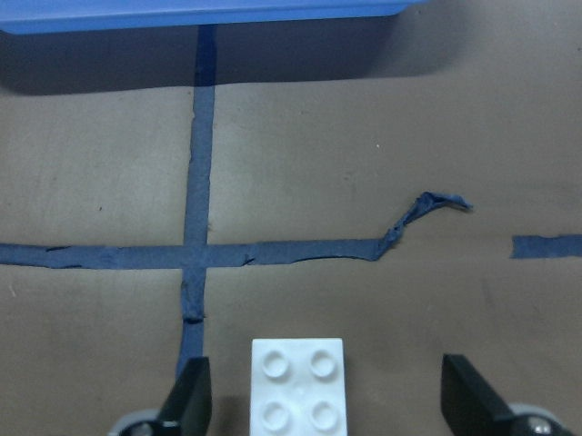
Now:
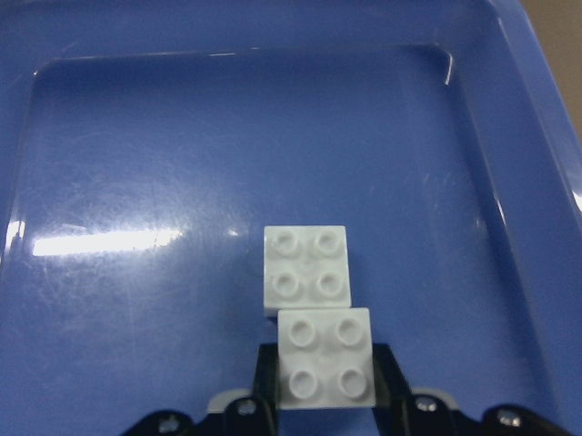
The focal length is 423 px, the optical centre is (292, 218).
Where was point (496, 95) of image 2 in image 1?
out of view
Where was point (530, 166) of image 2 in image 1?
out of view
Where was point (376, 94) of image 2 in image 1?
out of view
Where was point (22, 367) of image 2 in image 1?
out of view
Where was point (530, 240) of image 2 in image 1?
out of view
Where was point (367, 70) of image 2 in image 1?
out of view
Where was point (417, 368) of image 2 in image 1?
out of view
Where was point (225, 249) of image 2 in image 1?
out of view
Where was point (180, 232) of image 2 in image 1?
out of view
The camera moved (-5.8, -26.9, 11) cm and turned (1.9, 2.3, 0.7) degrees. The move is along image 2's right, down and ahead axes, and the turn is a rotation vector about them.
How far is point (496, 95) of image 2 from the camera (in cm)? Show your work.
Match in image 1: out of view, so can't triangulate
Depth ≈ 19.9 cm
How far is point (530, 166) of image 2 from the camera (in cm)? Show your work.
Match in image 1: out of view, so can't triangulate
Depth ≈ 18.0 cm
